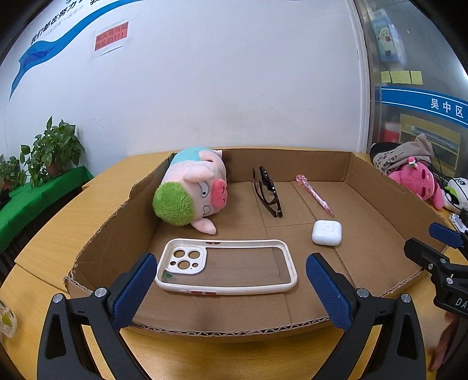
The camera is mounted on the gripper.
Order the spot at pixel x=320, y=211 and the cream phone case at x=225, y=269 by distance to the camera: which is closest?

The cream phone case at x=225, y=269

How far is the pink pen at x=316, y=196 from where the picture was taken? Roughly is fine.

13 in

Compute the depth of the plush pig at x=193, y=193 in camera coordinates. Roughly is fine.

9 in

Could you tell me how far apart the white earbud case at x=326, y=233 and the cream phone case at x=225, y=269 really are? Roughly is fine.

5 in

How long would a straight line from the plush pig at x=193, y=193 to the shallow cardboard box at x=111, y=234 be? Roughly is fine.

5 in

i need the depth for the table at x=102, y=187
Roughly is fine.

18 in

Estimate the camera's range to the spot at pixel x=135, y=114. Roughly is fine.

28 in

